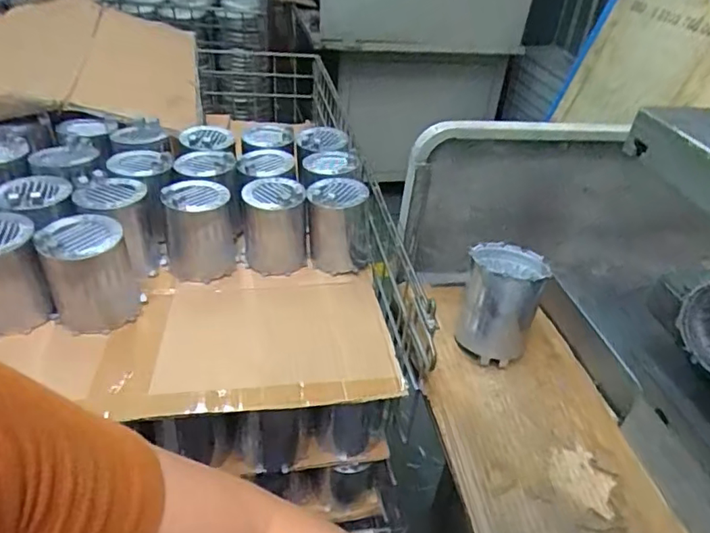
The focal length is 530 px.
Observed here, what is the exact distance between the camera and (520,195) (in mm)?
758

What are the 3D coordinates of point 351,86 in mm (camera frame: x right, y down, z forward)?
(-11, -686, 2028)

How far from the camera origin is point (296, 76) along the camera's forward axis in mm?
1343

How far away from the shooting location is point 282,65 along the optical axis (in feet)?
4.457

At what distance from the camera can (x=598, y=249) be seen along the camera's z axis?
834mm

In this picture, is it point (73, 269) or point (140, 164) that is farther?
point (140, 164)

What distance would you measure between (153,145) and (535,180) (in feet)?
1.897

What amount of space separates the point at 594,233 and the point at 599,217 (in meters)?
0.030

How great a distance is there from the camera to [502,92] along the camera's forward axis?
2291 mm

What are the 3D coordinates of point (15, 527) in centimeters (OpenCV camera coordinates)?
(-13.7, 10.6, 22.2)

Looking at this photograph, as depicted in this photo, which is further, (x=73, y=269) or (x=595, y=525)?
(x=73, y=269)

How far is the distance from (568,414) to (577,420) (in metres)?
0.011

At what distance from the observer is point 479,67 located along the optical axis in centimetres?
211.0

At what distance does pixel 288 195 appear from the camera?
0.752m

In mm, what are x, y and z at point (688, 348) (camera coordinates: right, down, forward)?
(338, 83, 522)

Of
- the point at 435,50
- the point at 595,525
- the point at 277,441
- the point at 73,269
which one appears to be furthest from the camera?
the point at 435,50

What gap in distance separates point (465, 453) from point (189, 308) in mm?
413

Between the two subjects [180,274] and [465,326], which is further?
[180,274]

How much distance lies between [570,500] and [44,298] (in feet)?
2.041

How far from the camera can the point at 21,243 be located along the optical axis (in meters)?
0.590

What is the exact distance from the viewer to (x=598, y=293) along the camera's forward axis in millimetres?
699

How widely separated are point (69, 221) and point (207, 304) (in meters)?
0.194

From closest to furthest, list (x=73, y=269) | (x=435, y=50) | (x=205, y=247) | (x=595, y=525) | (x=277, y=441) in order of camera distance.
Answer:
(x=595, y=525)
(x=73, y=269)
(x=277, y=441)
(x=205, y=247)
(x=435, y=50)
